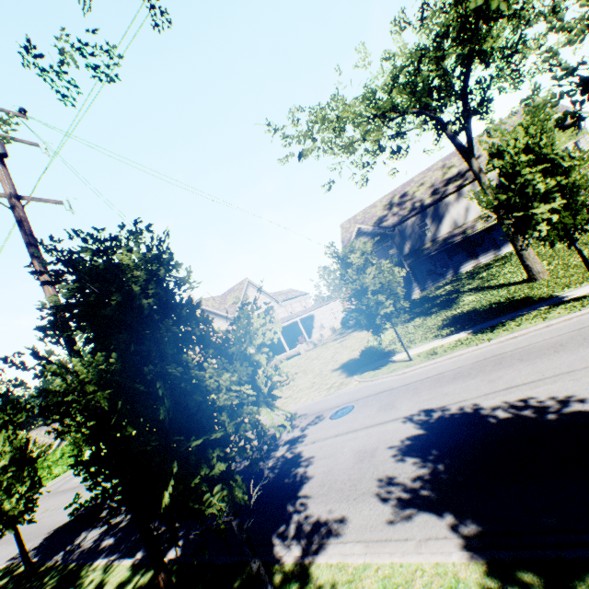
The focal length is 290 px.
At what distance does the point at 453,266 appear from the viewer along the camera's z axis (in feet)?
88.9

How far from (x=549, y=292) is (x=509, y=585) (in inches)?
556

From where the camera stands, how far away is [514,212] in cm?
1066

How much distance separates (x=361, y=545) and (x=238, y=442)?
9.36 ft

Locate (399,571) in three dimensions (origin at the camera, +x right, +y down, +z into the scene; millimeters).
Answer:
(1472, 3863, 4113)

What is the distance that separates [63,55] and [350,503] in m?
8.90

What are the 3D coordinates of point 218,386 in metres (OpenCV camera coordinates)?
(-1.11, 1.35, 4.29)

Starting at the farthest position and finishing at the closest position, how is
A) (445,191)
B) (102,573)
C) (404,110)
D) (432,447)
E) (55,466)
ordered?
(55,466) > (445,191) > (404,110) > (102,573) > (432,447)

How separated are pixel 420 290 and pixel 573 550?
27.1 meters

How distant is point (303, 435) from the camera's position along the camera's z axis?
36.6 feet

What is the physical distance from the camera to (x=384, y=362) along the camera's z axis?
51.2ft

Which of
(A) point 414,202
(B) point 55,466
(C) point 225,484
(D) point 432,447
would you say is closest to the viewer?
(C) point 225,484

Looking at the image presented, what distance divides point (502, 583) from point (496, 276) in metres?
19.7

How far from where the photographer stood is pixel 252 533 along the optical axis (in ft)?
22.3

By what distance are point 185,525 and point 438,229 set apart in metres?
28.0

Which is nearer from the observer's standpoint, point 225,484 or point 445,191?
point 225,484

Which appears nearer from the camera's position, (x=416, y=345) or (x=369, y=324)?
(x=369, y=324)

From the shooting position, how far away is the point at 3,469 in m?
10.2

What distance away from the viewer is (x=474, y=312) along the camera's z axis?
52.1ft

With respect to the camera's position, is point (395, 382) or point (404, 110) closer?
point (395, 382)

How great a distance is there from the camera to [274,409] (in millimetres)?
5043

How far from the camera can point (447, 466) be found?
585 centimetres

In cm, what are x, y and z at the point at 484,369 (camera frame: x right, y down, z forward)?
(597, 236, 925)
